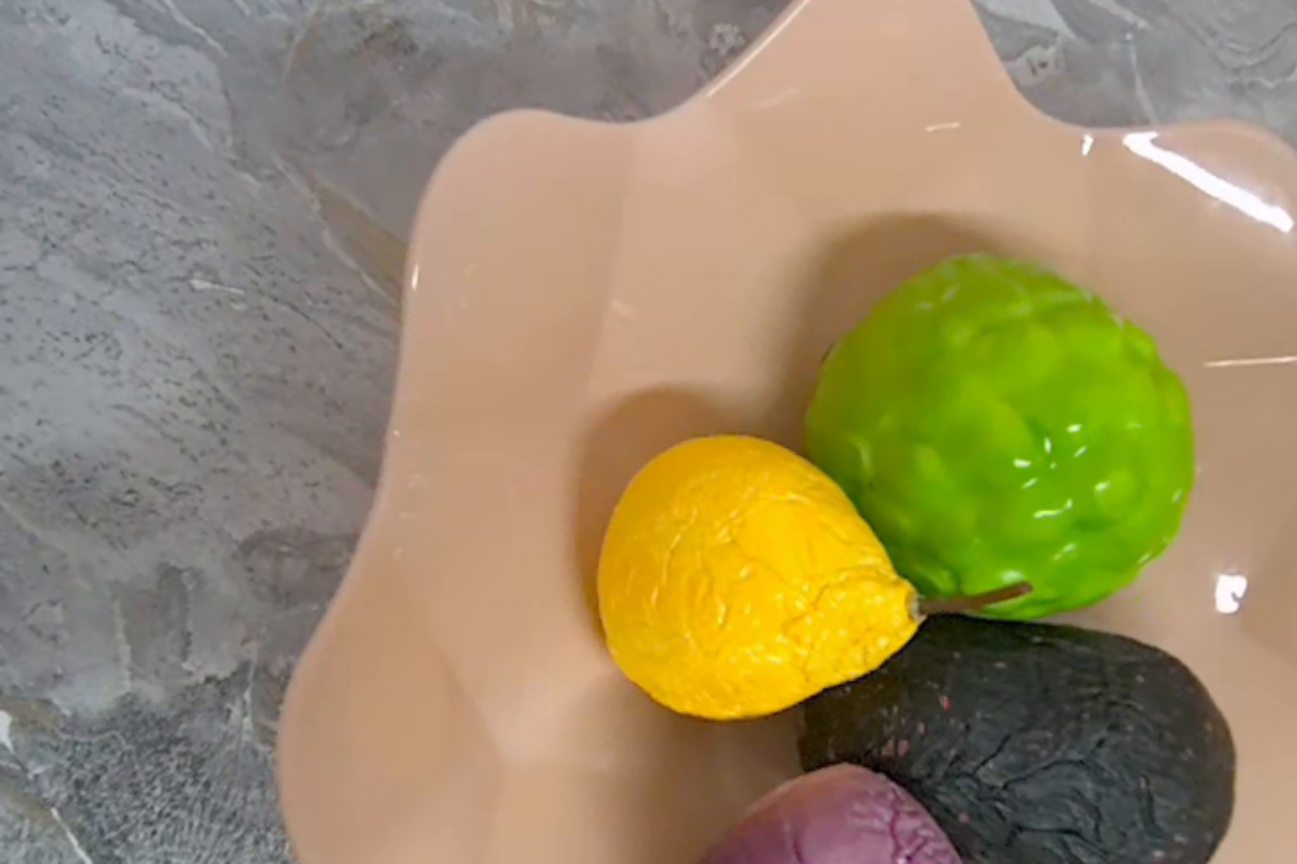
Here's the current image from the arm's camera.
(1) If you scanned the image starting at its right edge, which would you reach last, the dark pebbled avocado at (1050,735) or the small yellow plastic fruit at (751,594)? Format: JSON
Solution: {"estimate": "the small yellow plastic fruit"}
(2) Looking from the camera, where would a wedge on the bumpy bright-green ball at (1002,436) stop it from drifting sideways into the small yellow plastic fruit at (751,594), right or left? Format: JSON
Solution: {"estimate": "left"}
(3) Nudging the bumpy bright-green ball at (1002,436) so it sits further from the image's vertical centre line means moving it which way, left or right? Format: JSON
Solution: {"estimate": "right"}
